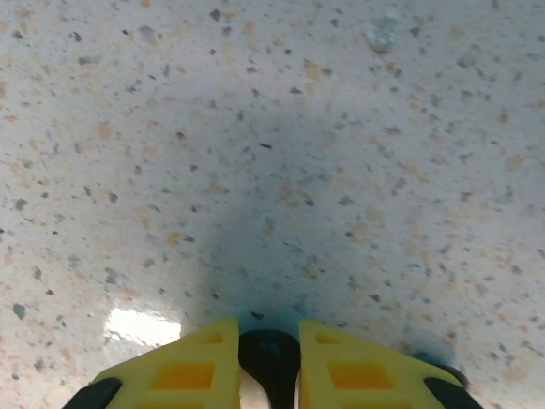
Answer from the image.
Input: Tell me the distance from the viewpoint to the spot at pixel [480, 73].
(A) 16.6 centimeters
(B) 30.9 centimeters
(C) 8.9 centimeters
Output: (C)
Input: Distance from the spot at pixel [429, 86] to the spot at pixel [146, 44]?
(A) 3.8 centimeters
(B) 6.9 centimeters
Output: (B)
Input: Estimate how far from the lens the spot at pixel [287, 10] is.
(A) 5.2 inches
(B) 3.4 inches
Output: (B)
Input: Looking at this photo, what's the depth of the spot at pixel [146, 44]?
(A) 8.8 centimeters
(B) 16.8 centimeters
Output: (A)
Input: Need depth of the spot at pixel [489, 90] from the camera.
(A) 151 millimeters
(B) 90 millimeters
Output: (B)
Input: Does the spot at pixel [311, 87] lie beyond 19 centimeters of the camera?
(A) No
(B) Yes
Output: (A)
